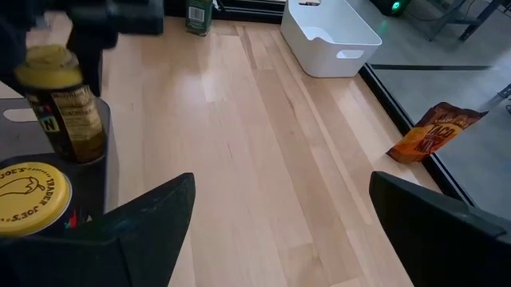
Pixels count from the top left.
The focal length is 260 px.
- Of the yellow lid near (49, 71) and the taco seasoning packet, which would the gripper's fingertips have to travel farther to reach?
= taco seasoning packet
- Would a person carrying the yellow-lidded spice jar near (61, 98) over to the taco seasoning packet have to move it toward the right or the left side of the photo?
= right
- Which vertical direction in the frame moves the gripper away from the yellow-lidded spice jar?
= down
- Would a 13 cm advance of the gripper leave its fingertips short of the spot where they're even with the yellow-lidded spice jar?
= no
